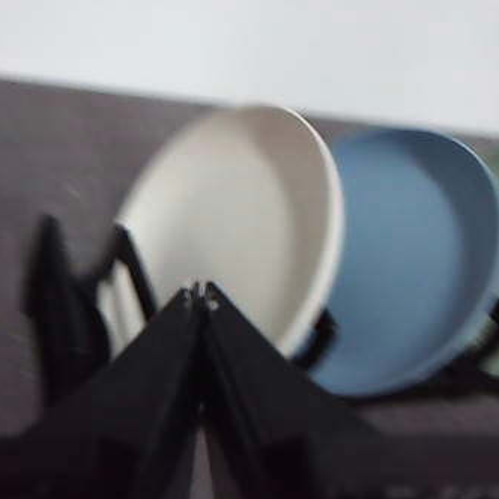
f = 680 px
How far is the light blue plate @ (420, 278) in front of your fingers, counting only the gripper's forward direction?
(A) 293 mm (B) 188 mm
A
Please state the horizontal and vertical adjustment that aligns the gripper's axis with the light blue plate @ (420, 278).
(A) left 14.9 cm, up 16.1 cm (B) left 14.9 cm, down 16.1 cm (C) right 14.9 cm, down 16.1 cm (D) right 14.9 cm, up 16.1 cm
C
